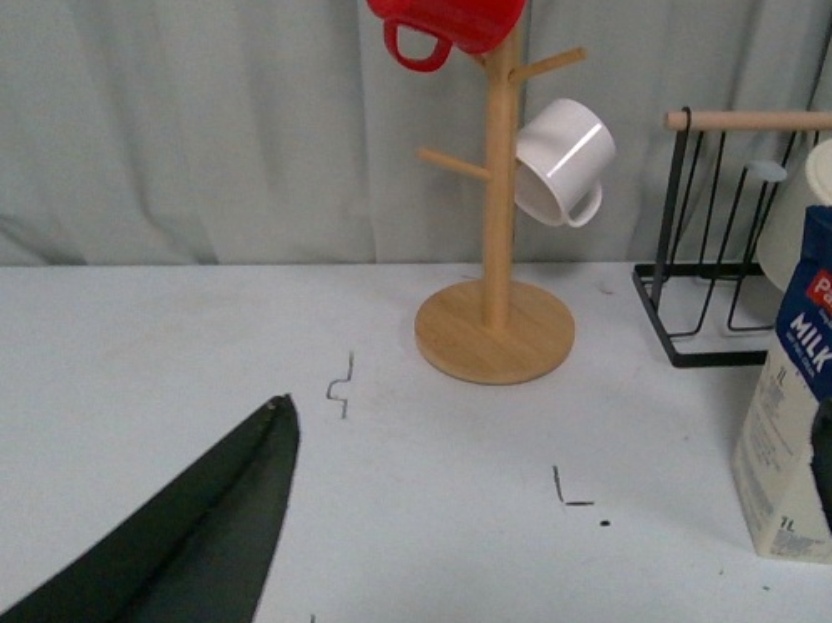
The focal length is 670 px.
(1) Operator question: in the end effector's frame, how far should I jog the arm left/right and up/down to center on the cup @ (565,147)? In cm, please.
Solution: 5.0 cm right / 9.2 cm down
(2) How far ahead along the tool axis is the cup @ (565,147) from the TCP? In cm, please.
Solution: 35.8 cm
